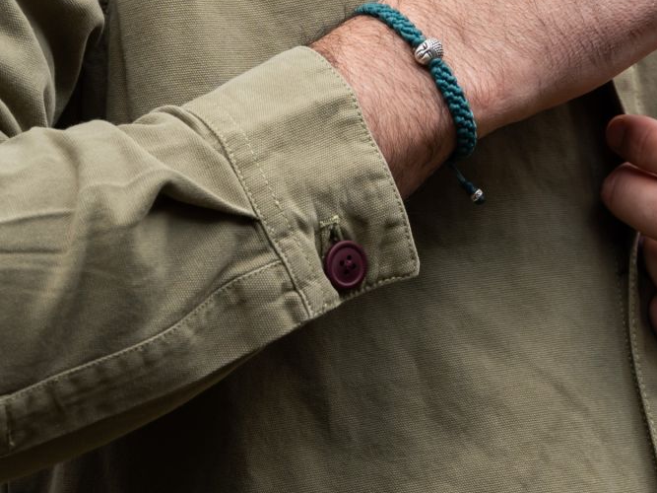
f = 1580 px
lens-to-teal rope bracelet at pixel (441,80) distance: 22 inches
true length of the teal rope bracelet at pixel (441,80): 3 inches
